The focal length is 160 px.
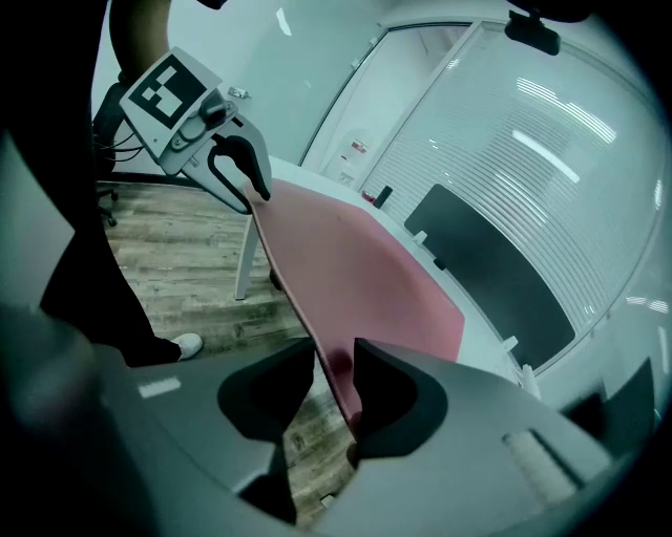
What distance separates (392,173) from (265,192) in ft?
2.488

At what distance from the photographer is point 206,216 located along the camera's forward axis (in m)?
1.121

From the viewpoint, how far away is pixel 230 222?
1236 mm

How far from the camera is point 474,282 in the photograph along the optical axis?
457 millimetres

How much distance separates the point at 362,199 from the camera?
708mm

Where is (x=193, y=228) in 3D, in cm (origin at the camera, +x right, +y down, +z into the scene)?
(-109.7, -25.7, 97.4)

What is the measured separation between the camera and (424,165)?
60.9 cm

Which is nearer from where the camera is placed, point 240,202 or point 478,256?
point 240,202

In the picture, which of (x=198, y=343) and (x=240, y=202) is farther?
(x=198, y=343)

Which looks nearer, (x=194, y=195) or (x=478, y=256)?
(x=478, y=256)

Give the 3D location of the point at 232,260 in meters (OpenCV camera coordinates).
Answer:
(-0.719, -0.005, 0.996)

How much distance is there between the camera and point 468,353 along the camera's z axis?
8.23 inches

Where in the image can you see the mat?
(357, 274)

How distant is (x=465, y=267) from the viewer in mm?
481

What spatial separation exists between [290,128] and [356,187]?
38.57 inches

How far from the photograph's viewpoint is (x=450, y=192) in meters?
0.507

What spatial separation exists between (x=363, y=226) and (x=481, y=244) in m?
0.459

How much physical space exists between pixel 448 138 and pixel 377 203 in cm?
45.7
